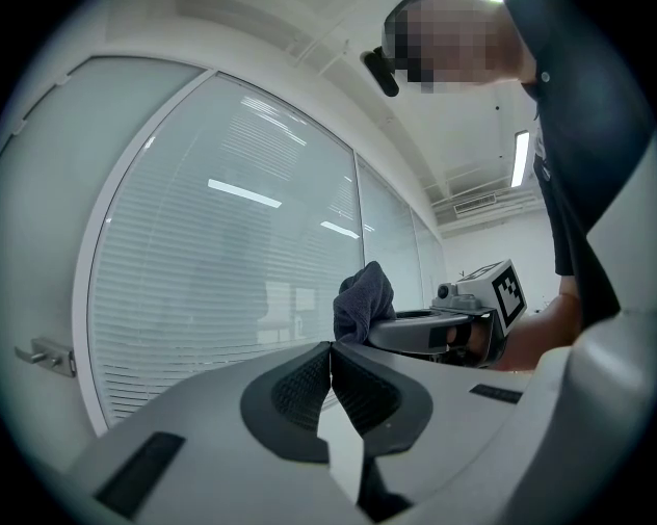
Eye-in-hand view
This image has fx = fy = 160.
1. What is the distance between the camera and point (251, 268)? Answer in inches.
18.7
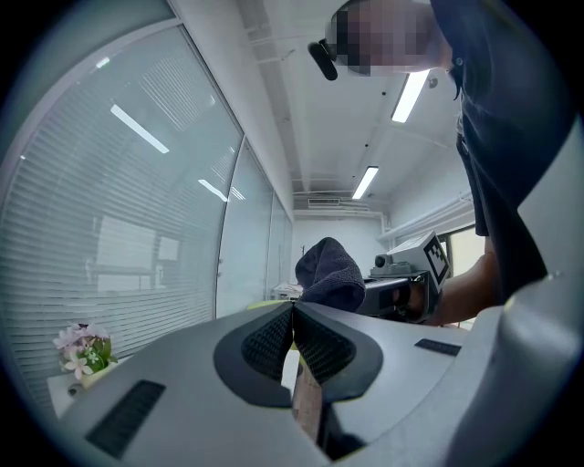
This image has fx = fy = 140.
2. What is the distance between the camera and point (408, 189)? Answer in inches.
103.6
